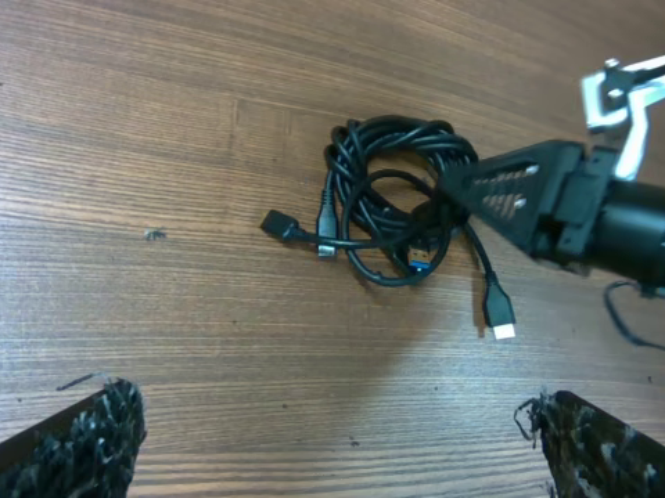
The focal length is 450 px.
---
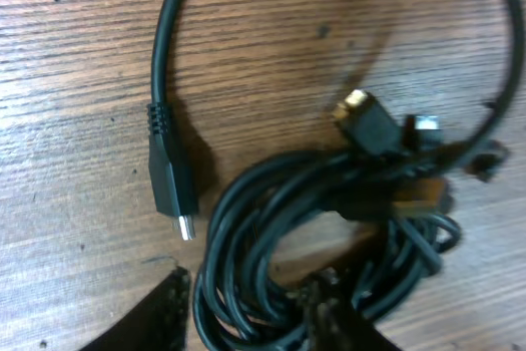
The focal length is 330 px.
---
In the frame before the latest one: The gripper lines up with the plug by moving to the right.
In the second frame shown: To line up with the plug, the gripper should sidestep left.
